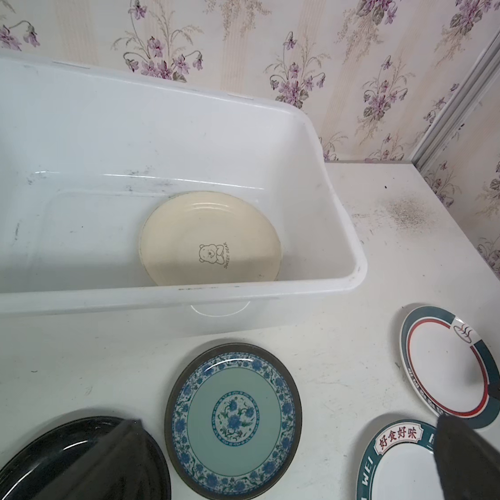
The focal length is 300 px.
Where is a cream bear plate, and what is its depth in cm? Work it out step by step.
Pixel: (210, 240)
Endpoints: (140, 240), (277, 234)
Span in pixels = √((277 - 140)² + (240 - 234)²) = 137 px
Real span ≈ 19.4 cm
Distance from the camera = focal length × real span / span in pixels = 300 × 19.4 / 137 = 42.5 cm
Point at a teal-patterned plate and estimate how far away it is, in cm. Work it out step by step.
Pixel: (233, 405)
Endpoints: (165, 422), (301, 422)
Span in pixels = 301 - 165 = 136 px
Real span ≈ 14.9 cm
Distance from the camera = focal length × real span / span in pixels = 300 × 14.9 / 136 = 32.9 cm
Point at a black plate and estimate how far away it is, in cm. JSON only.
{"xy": [58, 448], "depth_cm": 27.3}
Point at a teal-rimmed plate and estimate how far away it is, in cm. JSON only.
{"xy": [450, 366], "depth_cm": 47.9}
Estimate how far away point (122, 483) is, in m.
0.08
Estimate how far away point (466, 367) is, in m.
0.49
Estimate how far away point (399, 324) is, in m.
0.49
